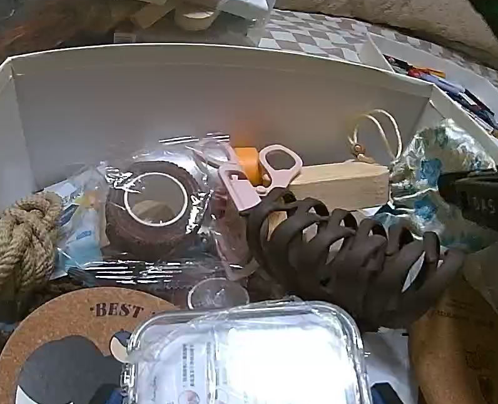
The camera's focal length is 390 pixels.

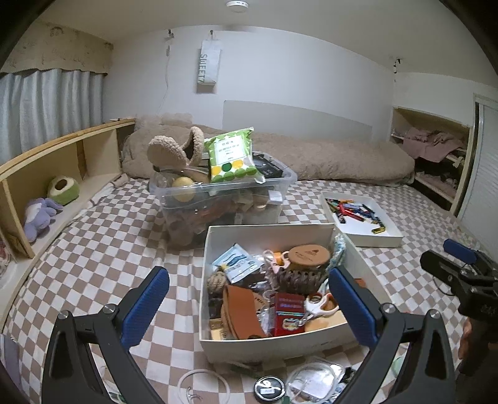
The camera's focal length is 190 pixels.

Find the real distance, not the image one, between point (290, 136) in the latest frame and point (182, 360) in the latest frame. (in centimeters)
117.9 cm
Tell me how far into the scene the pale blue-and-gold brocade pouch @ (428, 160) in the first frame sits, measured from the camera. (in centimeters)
23.8 cm
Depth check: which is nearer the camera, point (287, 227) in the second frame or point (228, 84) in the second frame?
Point (287, 227) in the second frame
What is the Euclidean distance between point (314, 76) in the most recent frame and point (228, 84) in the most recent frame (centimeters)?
57.9 cm
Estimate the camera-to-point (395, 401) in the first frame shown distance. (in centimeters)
8.9 cm
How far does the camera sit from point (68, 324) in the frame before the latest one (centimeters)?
12.0 cm
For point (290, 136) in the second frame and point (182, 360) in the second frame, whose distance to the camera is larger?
Point (290, 136) in the second frame
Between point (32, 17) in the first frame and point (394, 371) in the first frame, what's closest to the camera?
Point (394, 371) in the first frame
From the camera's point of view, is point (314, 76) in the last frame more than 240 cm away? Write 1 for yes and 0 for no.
0
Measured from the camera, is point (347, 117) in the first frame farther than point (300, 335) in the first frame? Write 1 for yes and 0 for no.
1
